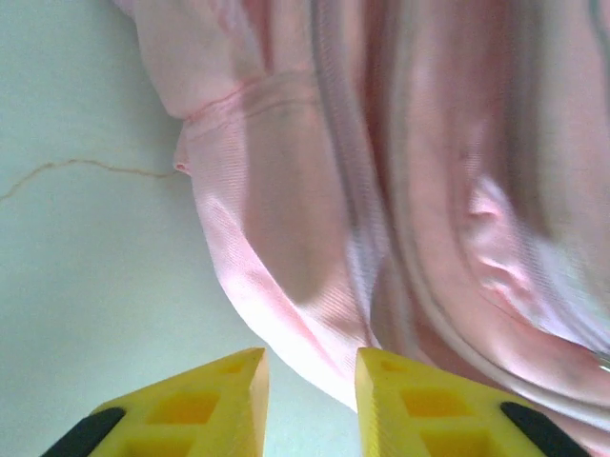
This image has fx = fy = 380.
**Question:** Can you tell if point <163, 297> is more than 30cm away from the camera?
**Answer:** nope

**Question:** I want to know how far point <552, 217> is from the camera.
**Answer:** I'd estimate 10.9cm.

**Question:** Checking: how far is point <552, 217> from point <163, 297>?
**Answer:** That's roughly 13.7cm.

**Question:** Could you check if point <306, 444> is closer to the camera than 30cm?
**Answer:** yep

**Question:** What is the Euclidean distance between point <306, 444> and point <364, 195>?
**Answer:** The distance is about 13.8cm.

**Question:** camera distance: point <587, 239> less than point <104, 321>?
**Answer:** yep

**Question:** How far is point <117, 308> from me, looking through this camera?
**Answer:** Approximately 13.8cm.

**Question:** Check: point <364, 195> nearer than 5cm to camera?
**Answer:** nope

